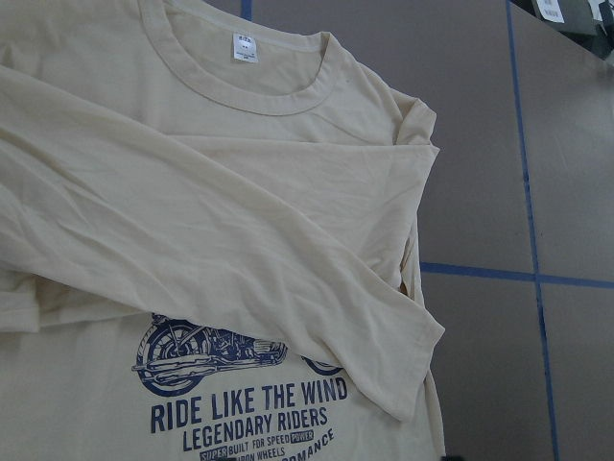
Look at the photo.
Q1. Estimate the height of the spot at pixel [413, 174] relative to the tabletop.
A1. 2.3 centimeters

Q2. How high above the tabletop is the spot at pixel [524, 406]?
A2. 0.0 centimeters

